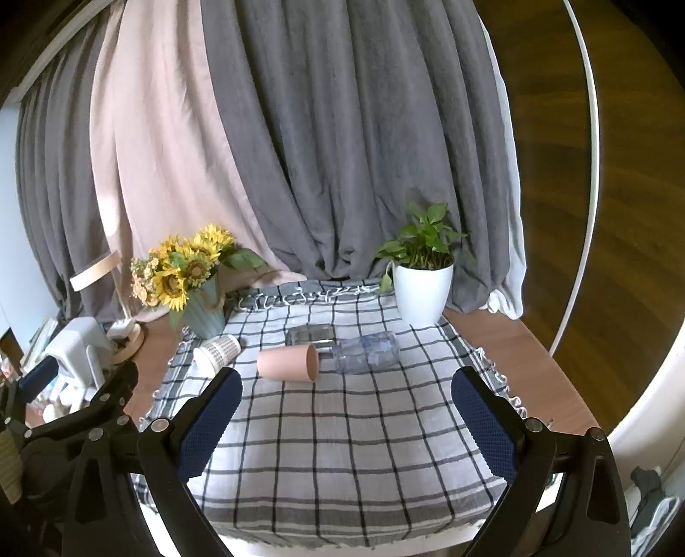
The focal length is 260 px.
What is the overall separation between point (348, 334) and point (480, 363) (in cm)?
30.1

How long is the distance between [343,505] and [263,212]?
685 millimetres

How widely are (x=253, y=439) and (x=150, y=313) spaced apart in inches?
25.87

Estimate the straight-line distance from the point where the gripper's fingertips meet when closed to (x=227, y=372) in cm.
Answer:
5.9

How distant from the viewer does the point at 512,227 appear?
1.758ft

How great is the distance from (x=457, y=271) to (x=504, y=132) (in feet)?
1.239

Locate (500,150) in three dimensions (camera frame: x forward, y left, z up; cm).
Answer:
(43.8, -33.6, 31.2)

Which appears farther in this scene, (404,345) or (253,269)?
(253,269)

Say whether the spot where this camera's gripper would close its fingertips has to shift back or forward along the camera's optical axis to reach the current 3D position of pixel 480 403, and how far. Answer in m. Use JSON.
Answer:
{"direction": "back", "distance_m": 0.048}

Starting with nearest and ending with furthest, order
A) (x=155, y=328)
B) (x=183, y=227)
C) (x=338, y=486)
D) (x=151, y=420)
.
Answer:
(x=338, y=486) → (x=151, y=420) → (x=183, y=227) → (x=155, y=328)

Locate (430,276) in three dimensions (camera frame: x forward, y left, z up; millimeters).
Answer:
(517, -172, 37)

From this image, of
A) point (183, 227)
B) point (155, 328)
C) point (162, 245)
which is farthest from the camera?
point (155, 328)

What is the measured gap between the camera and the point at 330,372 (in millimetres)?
505

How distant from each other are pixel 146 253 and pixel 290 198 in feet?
1.559

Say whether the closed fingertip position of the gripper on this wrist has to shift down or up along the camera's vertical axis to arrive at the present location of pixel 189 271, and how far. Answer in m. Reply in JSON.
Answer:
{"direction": "up", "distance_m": 0.084}

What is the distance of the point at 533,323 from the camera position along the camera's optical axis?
1.714ft

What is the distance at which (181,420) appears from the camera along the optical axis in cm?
6.8

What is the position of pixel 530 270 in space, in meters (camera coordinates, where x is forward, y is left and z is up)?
(0.519, -0.443, 0.057)

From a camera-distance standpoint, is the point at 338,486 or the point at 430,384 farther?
the point at 430,384

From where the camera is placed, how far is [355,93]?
452 mm

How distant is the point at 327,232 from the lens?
2.212 ft

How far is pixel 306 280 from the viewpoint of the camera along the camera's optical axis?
0.762 meters

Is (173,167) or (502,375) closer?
(502,375)

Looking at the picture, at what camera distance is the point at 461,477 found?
283 mm

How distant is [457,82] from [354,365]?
0.607 meters

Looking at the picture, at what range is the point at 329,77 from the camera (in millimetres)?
451

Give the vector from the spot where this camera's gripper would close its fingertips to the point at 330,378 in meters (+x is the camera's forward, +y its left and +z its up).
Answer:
(0.362, 0.031, -0.126)
